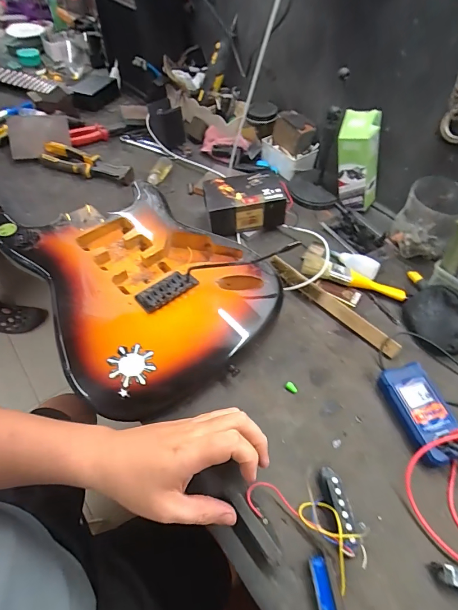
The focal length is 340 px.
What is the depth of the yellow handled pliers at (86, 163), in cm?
71.7
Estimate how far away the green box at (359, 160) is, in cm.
62.3
